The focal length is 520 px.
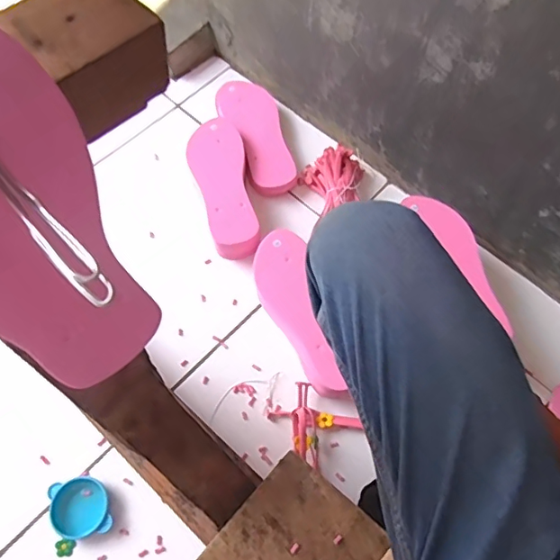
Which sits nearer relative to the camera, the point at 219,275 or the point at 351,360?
the point at 351,360

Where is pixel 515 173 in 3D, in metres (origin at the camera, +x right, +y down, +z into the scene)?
(0.316, -0.143, 0.693)

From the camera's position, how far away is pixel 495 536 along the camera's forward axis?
37.6 centimetres

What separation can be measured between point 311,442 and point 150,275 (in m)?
0.343

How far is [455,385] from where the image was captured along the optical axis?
0.392 m

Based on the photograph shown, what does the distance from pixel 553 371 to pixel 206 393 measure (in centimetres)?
49.2

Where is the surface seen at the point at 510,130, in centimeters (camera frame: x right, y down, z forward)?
(29.2, -19.0, 65.6)

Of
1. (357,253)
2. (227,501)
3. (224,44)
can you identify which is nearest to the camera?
(357,253)

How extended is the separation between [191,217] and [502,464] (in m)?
0.599

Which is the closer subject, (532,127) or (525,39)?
(525,39)

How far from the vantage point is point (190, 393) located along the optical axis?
717 millimetres

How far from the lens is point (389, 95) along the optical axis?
0.767 metres

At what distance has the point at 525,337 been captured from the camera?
2.462 feet

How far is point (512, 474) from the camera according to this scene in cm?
38.0

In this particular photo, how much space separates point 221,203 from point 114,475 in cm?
41.1

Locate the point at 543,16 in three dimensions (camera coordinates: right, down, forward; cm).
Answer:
(27.6, -27.6, 54.1)

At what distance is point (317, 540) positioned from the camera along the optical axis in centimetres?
55.6

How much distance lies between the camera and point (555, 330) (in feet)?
2.512

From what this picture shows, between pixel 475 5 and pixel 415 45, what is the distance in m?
0.102

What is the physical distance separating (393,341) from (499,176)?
0.426 m

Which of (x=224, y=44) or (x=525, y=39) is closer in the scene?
(x=525, y=39)

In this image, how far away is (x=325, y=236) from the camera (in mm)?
426

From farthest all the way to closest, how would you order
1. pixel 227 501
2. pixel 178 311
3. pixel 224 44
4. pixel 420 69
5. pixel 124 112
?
pixel 224 44, pixel 178 311, pixel 420 69, pixel 227 501, pixel 124 112
